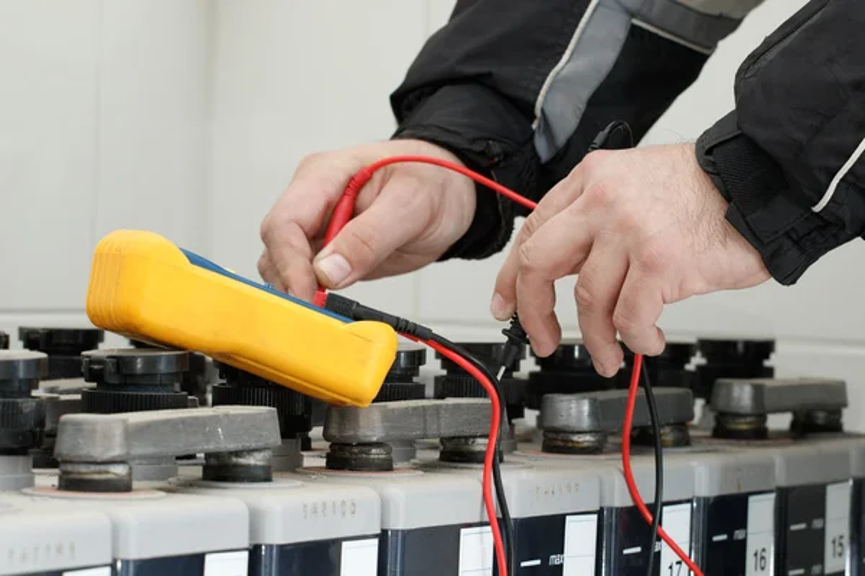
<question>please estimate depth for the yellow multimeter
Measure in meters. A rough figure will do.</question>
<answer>1.2 m</answer>
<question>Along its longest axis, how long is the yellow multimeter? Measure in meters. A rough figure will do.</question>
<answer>0.2 m</answer>
